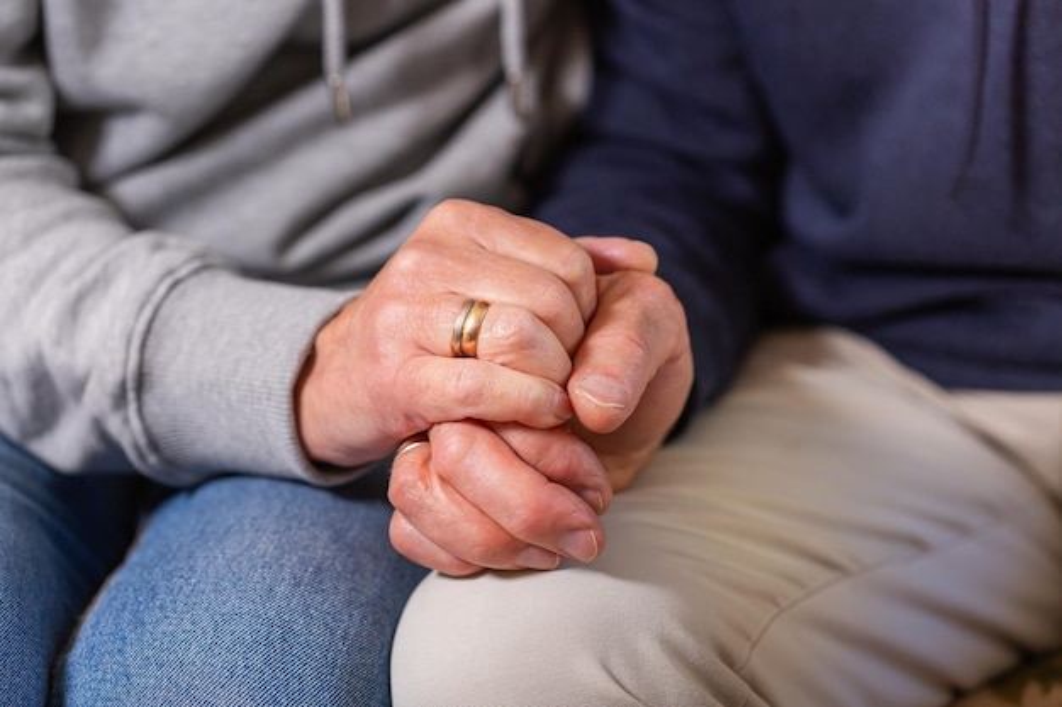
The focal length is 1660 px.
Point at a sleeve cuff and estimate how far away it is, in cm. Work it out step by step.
Position in the image: (228, 378)
Opposite edges: (195, 482), (258, 282)
Size in the image = sqrt((258 - 195)^2 + (482 - 282)^2) = 210 px
Physical size: about 8.5 cm
Distance = focal length * physical size / size in the image = 1660 * 8.5 / 210 = 67.2 cm
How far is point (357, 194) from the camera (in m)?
0.809
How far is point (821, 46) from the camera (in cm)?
76.4
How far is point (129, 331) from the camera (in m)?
0.669
